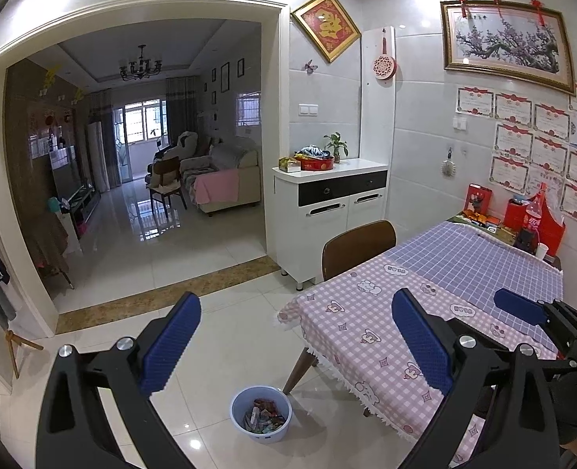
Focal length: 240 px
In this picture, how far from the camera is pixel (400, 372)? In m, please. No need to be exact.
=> 0.46 m.
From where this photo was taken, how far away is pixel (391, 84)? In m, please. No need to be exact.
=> 1.56 m.
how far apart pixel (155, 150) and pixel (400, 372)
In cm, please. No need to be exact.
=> 645 cm.
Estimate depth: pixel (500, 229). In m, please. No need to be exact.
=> 0.95 m.
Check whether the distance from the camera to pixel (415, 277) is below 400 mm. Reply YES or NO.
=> NO.
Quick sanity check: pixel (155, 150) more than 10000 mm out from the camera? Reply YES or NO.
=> NO.
